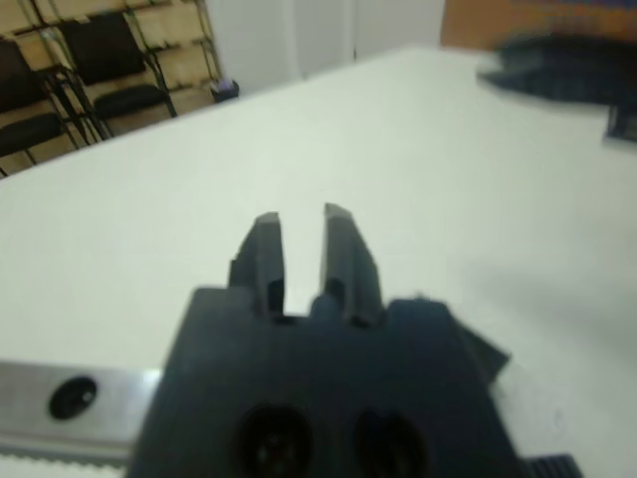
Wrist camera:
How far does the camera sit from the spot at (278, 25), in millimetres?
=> 2358 millimetres
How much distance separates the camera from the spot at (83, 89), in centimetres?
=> 199 centimetres
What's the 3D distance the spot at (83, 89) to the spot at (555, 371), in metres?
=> 2.70 metres
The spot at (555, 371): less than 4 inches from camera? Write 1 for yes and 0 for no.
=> 0
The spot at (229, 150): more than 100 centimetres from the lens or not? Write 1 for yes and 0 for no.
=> 0
